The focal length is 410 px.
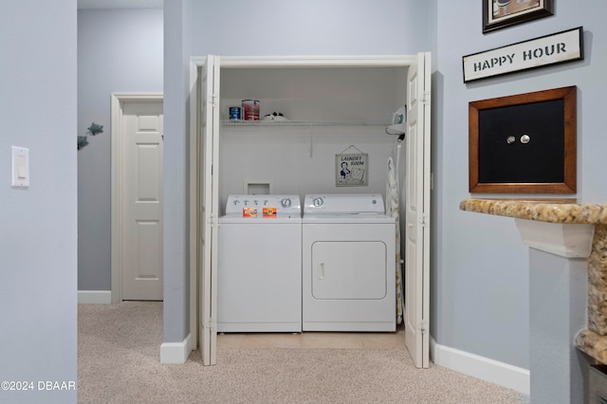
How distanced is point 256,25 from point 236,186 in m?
1.50

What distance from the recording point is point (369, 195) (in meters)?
3.52

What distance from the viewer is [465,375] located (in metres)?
2.40

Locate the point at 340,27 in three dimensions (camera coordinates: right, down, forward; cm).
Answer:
(25, -119, 278)

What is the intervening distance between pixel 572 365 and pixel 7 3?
153cm

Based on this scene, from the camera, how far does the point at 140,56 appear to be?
3.77 meters

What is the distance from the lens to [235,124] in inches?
146

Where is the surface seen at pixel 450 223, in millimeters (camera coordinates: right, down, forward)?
(885, 129, 2467)

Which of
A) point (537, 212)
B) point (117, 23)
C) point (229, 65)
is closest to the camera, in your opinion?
point (537, 212)

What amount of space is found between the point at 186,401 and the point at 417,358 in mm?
1367

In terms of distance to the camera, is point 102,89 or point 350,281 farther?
point 102,89

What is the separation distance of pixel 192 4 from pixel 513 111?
84.0 inches

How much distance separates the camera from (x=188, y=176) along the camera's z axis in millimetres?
2684

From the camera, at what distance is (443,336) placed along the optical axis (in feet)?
8.30

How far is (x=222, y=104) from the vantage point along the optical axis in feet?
12.4

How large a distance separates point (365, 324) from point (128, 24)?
338 centimetres

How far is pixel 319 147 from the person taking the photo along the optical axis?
12.5ft

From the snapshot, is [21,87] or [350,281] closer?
[21,87]

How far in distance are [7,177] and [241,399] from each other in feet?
5.29

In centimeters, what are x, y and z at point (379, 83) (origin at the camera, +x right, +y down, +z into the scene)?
(71, -110, 379)

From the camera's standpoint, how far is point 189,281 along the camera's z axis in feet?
8.87

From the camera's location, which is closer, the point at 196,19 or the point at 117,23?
the point at 196,19

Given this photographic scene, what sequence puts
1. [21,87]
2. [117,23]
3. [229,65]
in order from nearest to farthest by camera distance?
[21,87]
[229,65]
[117,23]
